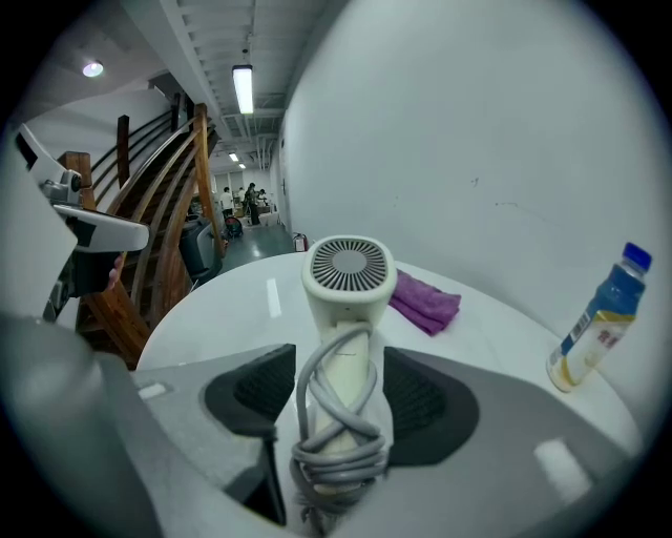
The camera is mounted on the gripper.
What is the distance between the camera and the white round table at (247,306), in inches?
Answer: Depth: 9.8 inches.
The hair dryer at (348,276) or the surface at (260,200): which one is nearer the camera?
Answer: Going with the hair dryer at (348,276).
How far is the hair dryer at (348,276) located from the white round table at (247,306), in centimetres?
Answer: approx 22.5 centimetres
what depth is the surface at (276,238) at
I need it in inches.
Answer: The depth is 123.5 inches.
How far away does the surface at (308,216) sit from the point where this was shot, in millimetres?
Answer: Close to 1600 millimetres.
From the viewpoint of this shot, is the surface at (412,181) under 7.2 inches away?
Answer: no
